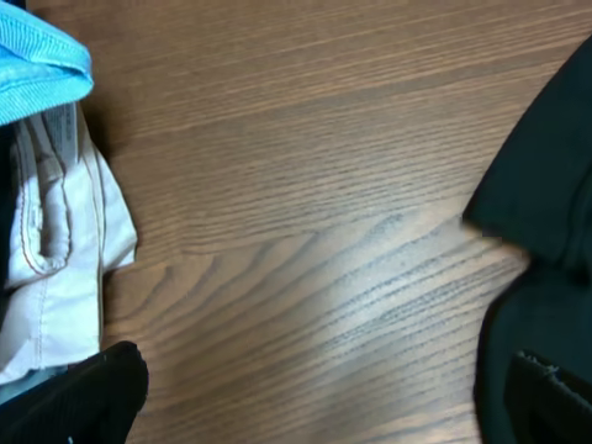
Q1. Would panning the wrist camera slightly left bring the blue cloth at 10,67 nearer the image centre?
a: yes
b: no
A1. a: yes

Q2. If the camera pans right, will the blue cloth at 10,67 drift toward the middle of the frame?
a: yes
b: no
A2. b: no

